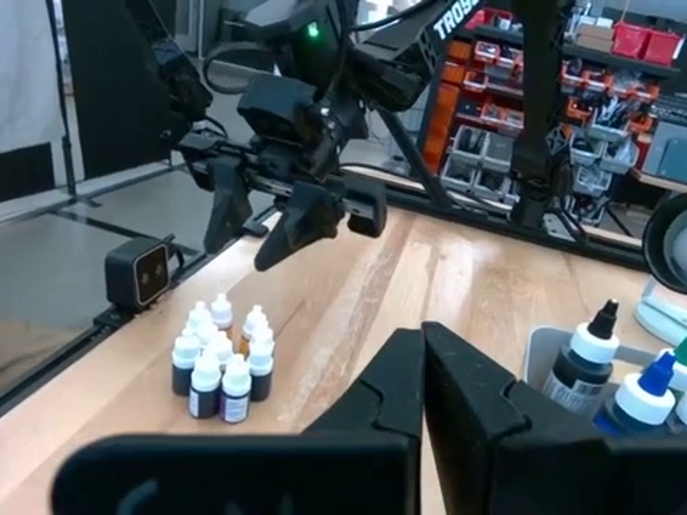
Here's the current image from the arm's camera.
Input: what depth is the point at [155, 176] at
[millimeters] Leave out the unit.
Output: 2994
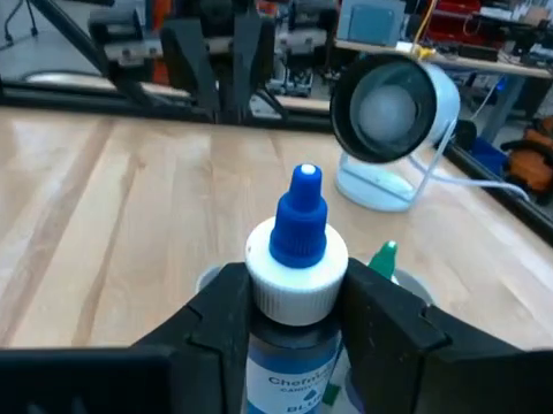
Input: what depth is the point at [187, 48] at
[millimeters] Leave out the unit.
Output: 253
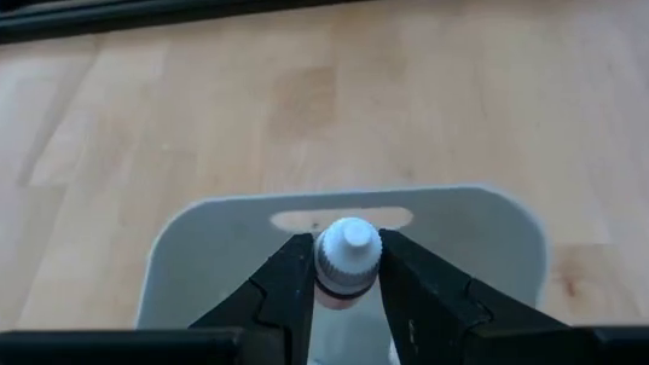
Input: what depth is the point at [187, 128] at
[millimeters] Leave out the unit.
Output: 265
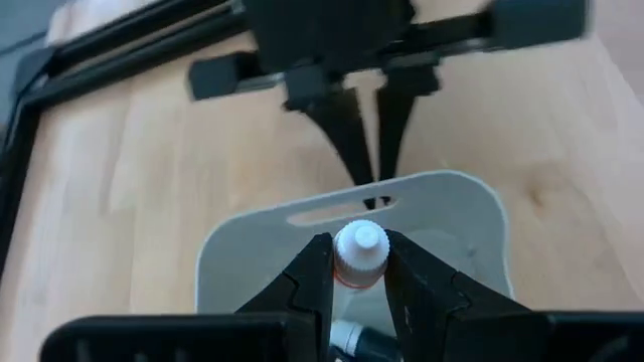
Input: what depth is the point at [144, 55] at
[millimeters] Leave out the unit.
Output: 325
